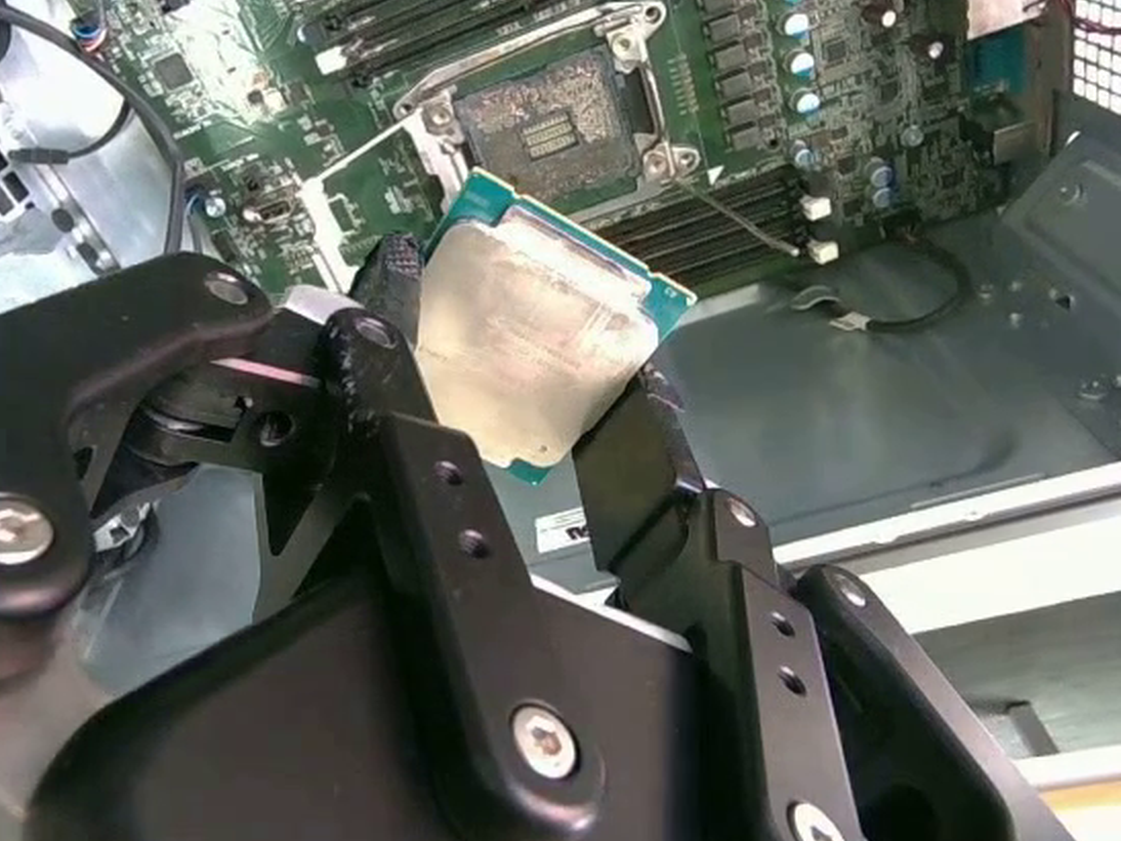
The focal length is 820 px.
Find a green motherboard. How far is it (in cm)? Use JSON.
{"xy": [667, 68], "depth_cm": 29.2}
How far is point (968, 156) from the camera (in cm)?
31.0
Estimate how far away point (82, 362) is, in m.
0.080
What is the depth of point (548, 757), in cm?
6.2
